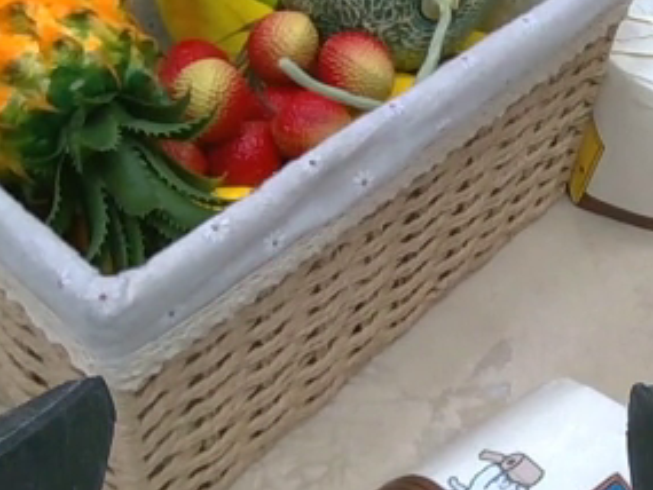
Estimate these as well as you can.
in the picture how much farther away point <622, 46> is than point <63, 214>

Around 15.3cm

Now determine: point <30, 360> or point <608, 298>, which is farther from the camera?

Point <608, 298>

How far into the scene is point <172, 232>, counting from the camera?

Around 33.8cm

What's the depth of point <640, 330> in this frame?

Around 51.9cm

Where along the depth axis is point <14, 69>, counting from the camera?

Around 35.5cm

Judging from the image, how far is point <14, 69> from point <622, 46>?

Around 33.7cm

